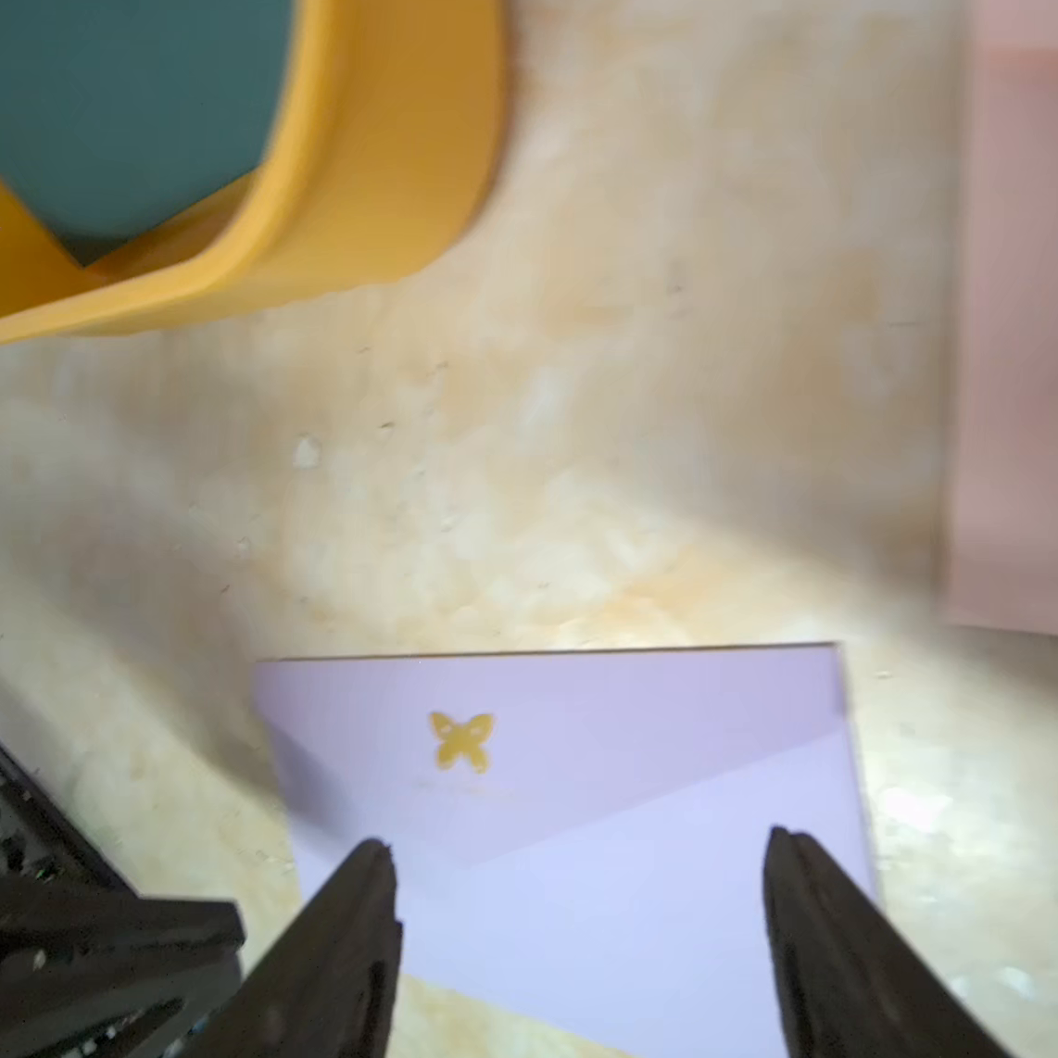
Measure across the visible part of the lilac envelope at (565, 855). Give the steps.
True size ~ 11.2 cm
Edge pixels: (560, 653), (571, 1030)
Size in the image = sqrt((571 - 560)**2 + (1030 - 653)**2) = 377 px
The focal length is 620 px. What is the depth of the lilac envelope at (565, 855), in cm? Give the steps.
Distance = focal length * true size / size in the image = 620 * 11.2 / 377 = 18.4 cm
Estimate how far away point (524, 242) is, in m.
0.16
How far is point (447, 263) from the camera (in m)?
0.17
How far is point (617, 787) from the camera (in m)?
0.17
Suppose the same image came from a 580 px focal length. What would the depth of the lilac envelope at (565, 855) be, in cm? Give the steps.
Distance = focal length * true size / size in the image = 580 * 11.2 / 377 = 17.2 cm
